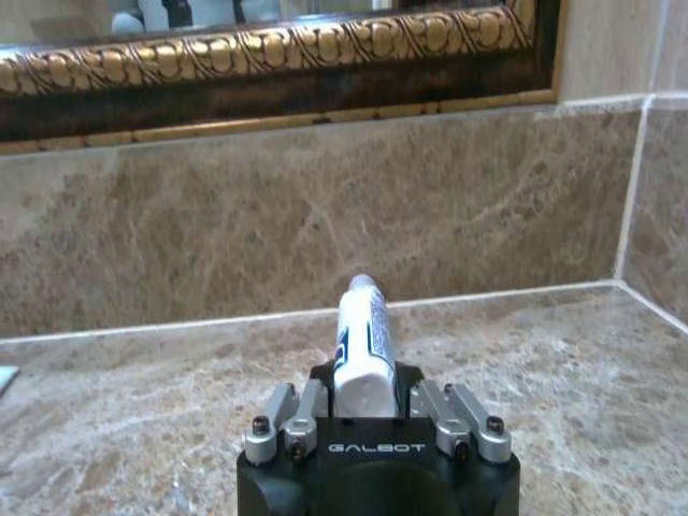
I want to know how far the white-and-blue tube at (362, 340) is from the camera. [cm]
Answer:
20.7 centimetres
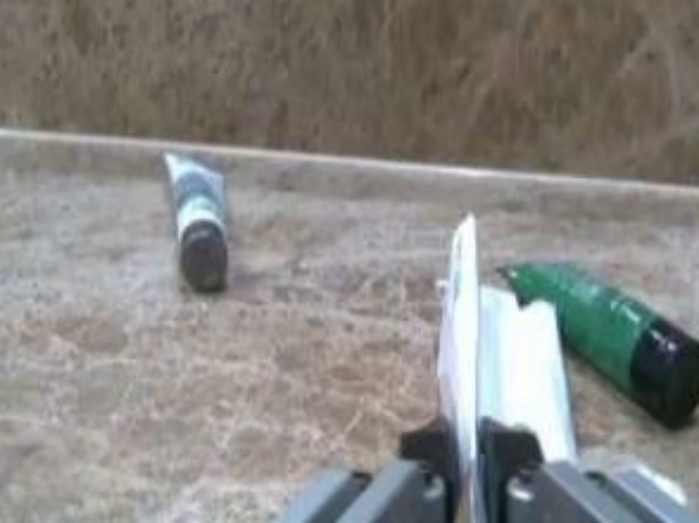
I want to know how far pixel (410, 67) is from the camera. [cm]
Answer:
46.1 centimetres
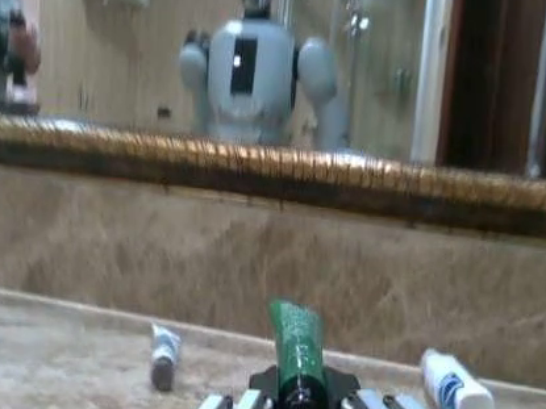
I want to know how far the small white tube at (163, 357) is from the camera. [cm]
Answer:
40.1 centimetres
